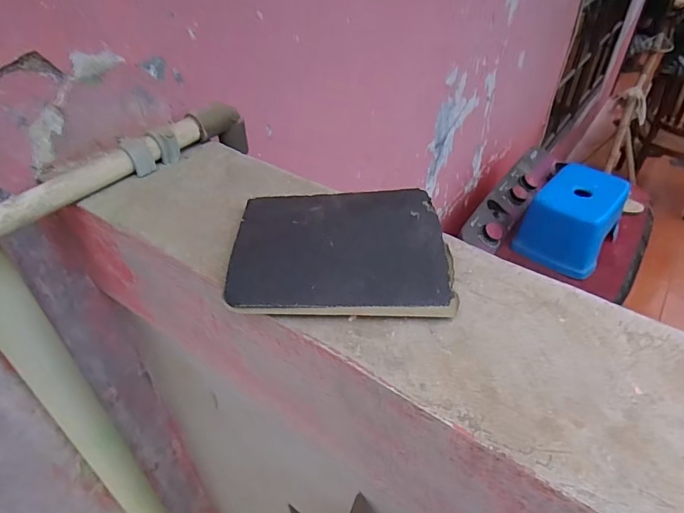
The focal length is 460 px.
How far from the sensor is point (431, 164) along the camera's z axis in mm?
1147

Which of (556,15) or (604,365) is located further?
(556,15)

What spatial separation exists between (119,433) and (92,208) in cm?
36.9

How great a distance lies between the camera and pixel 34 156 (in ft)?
1.285

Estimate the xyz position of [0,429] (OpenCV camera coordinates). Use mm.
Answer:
(-339, 172, 452)

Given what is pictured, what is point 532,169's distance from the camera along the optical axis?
1451mm

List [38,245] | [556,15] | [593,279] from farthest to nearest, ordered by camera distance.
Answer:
[556,15]
[593,279]
[38,245]

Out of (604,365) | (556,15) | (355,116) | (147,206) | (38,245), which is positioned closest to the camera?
(604,365)

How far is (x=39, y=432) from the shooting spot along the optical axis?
489mm

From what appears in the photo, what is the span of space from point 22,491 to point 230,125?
1.496 feet

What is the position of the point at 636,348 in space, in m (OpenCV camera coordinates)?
(0.164, 0.051, 0.254)

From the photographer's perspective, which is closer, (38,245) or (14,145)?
(14,145)

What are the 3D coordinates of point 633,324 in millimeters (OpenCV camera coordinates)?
(170, 39, 266)

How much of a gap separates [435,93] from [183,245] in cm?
81.8

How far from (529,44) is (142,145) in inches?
53.07

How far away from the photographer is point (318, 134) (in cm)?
72.2

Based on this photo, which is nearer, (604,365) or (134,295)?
(604,365)

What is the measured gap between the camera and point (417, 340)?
26.3cm

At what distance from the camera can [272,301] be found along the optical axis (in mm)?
271

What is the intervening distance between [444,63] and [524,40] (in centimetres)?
52.3

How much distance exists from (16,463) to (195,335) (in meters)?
0.284

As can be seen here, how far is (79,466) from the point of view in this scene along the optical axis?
1.832 ft

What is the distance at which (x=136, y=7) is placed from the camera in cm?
41.5
